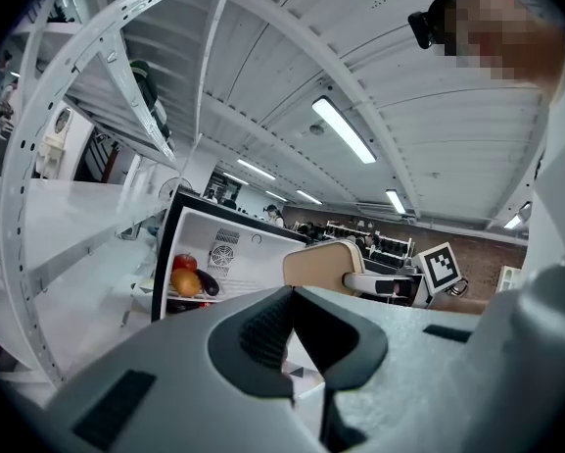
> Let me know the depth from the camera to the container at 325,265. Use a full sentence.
The z-distance from the camera to the container at 325,265 is 0.27 m.
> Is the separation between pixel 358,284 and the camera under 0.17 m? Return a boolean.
False
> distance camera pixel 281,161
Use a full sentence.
In this image, the depth of pixel 281,161 is roughly 3.78 m.
